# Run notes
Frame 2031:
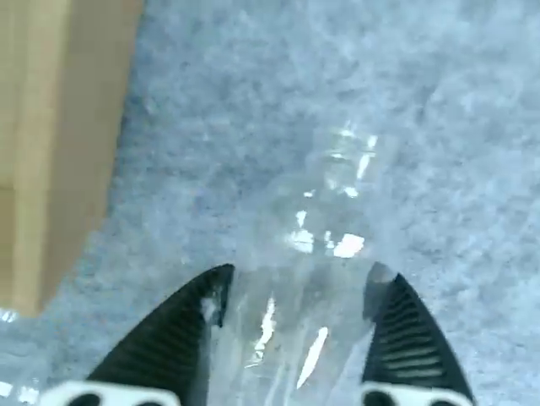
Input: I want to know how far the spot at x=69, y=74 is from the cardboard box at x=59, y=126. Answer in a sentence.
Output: Taking depth into account, the spot at x=69, y=74 and the cardboard box at x=59, y=126 are 0.9 centimetres apart.
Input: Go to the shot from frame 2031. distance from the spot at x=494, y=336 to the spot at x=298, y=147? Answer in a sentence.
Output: The spot at x=298, y=147 lies at a distance from the spot at x=494, y=336 of about 10.4 centimetres.
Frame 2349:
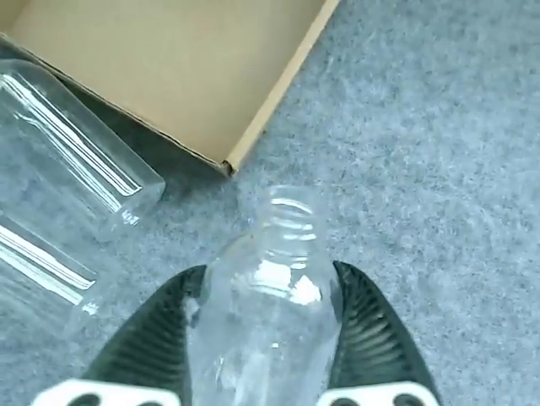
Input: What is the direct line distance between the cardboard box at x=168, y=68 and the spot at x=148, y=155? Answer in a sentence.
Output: The direct distance between the cardboard box at x=168, y=68 and the spot at x=148, y=155 works out to 5.1 centimetres.
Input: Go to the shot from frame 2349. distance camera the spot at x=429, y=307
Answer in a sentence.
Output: Judging by eye, the spot at x=429, y=307 is 21.7 centimetres from the camera.
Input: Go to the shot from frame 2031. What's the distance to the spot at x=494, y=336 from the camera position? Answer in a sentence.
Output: The distance from the camera to the spot at x=494, y=336 is 14.2 centimetres.
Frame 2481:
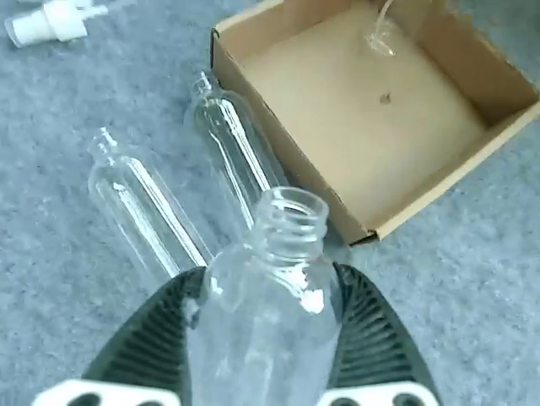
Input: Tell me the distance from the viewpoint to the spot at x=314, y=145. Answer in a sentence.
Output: Relative to the camera, the spot at x=314, y=145 sits at a depth of 25.2 centimetres.
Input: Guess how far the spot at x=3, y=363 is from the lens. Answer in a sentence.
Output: Along the camera's viewing axis, the spot at x=3, y=363 is 18.8 centimetres out.
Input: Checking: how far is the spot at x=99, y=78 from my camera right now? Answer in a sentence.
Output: The spot at x=99, y=78 has a depth from the camera of 24.0 centimetres.
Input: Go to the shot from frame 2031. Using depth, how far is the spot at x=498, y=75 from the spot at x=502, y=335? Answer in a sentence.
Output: The Euclidean distance from the spot at x=498, y=75 to the spot at x=502, y=335 measures 9.6 centimetres.
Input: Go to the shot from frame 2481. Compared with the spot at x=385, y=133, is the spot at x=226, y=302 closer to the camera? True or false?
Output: true
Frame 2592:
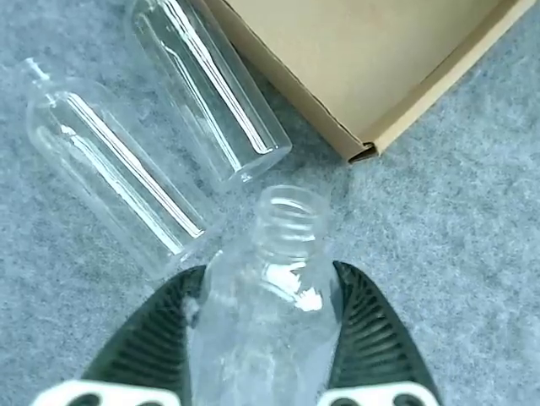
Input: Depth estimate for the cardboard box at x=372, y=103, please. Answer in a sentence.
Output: The z-distance from the camera to the cardboard box at x=372, y=103 is 20.6 centimetres.
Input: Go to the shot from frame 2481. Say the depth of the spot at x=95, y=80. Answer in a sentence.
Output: Judging by eye, the spot at x=95, y=80 is 23.9 centimetres from the camera.
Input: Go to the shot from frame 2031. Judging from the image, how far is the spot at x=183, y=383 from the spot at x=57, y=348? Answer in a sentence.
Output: The Euclidean distance from the spot at x=183, y=383 to the spot at x=57, y=348 measures 10.8 centimetres.
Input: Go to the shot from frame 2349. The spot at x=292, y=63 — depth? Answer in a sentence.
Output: The camera sees the spot at x=292, y=63 at a depth of 17.6 centimetres.
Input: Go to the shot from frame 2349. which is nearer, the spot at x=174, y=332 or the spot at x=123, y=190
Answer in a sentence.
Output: Out of the spot at x=174, y=332 and the spot at x=123, y=190, closest to the camera is the spot at x=174, y=332.
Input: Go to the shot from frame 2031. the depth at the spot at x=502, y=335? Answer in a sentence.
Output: From the lens, the spot at x=502, y=335 is about 14.1 centimetres away.
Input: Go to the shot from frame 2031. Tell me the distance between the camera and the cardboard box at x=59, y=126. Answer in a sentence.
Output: The distance from the camera to the cardboard box at x=59, y=126 is 6.7 centimetres.
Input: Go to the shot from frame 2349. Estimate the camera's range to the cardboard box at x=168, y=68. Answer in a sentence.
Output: Looking through the camera, the cardboard box at x=168, y=68 is about 21.3 centimetres away.
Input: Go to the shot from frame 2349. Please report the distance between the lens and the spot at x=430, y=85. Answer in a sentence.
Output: The z-distance from the camera to the spot at x=430, y=85 is 22.8 centimetres.
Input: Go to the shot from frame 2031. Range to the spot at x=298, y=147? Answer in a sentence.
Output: The camera sees the spot at x=298, y=147 at a depth of 10.9 centimetres.
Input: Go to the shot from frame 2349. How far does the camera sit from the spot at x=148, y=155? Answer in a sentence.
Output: The spot at x=148, y=155 lies at roughly 21.0 centimetres from the camera.
